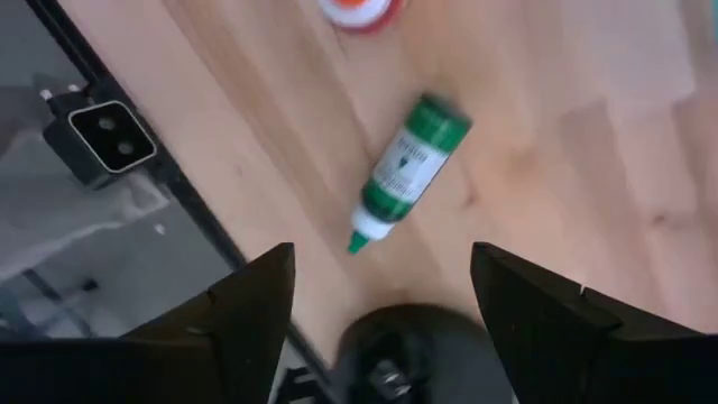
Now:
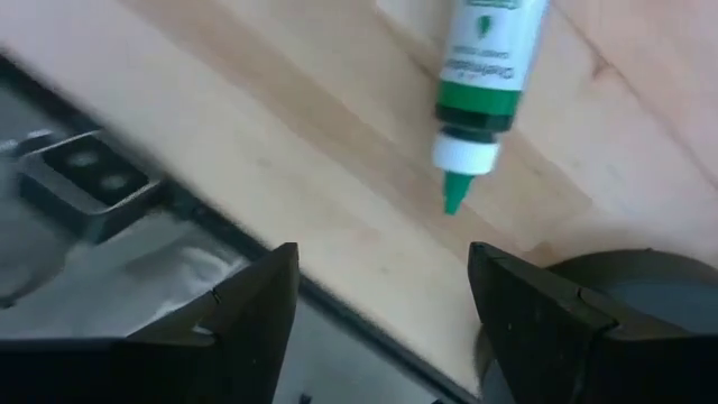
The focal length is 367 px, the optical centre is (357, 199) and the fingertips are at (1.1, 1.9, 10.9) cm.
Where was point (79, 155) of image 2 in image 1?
[105, 119]
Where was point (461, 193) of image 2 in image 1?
[360, 246]
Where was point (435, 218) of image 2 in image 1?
[342, 250]
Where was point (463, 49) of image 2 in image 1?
[389, 167]
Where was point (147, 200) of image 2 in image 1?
[141, 163]
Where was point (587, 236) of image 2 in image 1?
[433, 292]
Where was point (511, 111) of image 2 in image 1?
[403, 213]
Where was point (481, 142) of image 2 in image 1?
[383, 222]
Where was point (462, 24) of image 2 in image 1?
[394, 152]
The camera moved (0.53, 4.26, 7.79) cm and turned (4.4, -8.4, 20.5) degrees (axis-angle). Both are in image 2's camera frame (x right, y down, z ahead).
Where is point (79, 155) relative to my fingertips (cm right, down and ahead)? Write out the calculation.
Match in image 1: (105, 119)
Lens distortion: small
Without the rotation = (105, 119) rotated by (-4.4, 8.4, -20.5) degrees = (172, 229)
Shift in x = 172 - 79 = 93 px
Pixels from centre = 172 - 357 = -185 px
Depth = (focal length × move right - pixels from centre × move ahead) / shift = (367 × 0.53 - (-185) × 7.79) / 93 = (194.51 - (-1441.15)) / 93 = 1635.66 / 93 = 17.6 cm
Right of the camera ≈ -13.5 cm
Down from the camera ≈ -2.2 cm
Offset = (right, down, depth) - fingertips = (-13.5, -2.2, 17.6) - (1.1, 1.9, 10.9) = (-14.6, -4.1, 6.7) cm
Is that point where the fingertips would close? no
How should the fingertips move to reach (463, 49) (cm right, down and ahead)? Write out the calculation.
Match in image 1: (389, 167)
Lens distortion: small
Without the rotation = (389, 167) rotated by (-4.4, 8.4, -20.5) degrees = (434, 175)
Shift in y = 175 - 49 = 126 px
Pixels from centre = 175 - 199 = -24 px
Depth = (focal length × move down - pixels from centre × move ahead) / shift = (367 × 4.26 - (-24) × 7.79) / 126 = (1563.42 - (-186.96)) / 126 = 1750.38 / 126 = 13.9 cm
Right of the camera = (x - centre x) × depth / focal length = (463 - 357) × 13.9 / 367 = 4.0 cm
Down from the camera = (y - centre y) × depth / focal length = (49 - 199) × 13.9 / 367 = -5.7 cm
Offset = (right, down, depth) - fingertips = (4.0, -5.7, 13.9) - (1.1, 1.9, 10.9) = (2.9, -7.6, 3.0) cm
Is that point where the fingertips would close? no
